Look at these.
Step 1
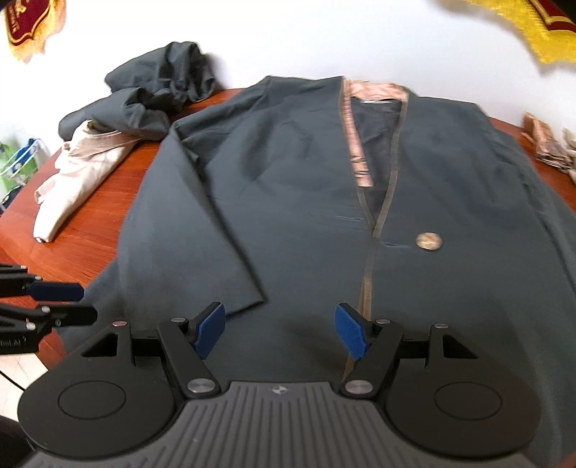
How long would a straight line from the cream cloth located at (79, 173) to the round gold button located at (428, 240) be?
approx. 0.570 m

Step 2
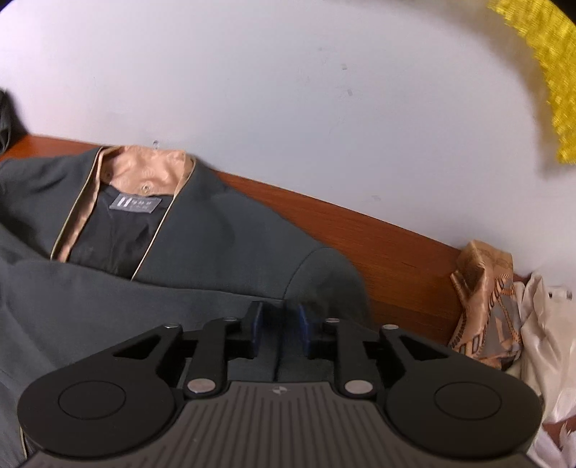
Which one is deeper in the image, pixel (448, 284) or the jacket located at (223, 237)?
pixel (448, 284)

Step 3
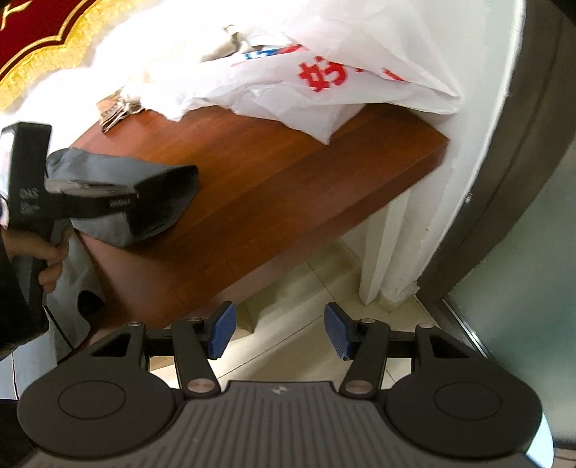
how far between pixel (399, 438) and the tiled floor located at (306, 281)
approx. 1.054 m

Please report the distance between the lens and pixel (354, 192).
approx. 0.266 m

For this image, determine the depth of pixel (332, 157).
approx. 0.297 m

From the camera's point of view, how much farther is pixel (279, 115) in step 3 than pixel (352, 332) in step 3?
approx. 0.175 m

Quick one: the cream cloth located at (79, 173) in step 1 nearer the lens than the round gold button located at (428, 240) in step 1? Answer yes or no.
no

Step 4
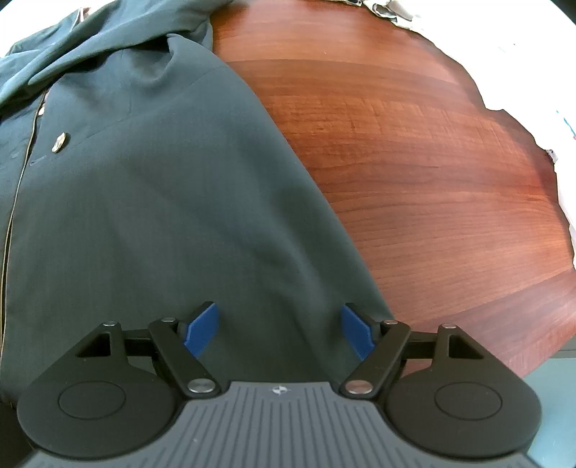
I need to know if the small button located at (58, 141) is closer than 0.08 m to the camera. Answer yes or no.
no

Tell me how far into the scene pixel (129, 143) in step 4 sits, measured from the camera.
approx. 0.182 m

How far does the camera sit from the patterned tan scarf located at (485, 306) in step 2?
approx. 0.192 m

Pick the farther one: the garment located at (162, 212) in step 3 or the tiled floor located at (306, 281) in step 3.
the tiled floor

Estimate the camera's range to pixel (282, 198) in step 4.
approx. 0.169 m

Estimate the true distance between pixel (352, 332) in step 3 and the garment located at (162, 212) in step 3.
approx. 0.278 m

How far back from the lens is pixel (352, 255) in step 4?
approx. 0.165 m

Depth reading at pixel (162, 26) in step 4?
approx. 0.194 m

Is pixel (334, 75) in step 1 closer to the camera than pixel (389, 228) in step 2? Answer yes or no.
no

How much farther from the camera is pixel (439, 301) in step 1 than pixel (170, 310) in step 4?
0.057 m

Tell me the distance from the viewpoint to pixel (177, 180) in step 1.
approx. 0.326 m

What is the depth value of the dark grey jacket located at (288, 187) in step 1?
approx. 0.321 m

